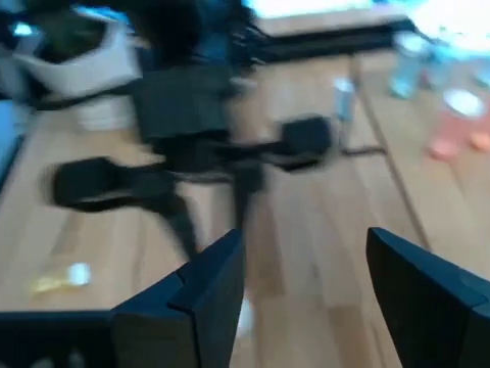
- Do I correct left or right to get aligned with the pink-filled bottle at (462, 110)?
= right
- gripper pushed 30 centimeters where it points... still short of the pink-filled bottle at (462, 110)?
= Nope
